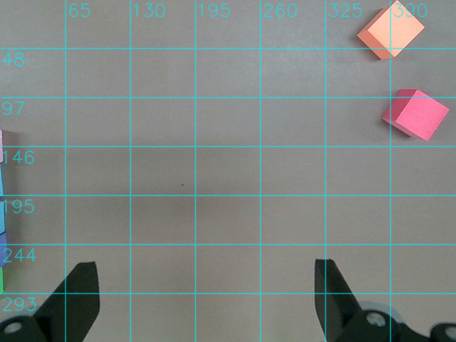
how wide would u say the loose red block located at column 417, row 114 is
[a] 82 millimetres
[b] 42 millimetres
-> a
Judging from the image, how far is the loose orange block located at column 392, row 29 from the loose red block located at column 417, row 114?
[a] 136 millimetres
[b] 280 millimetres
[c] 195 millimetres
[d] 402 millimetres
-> a
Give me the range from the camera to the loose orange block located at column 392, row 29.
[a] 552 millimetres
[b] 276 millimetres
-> a
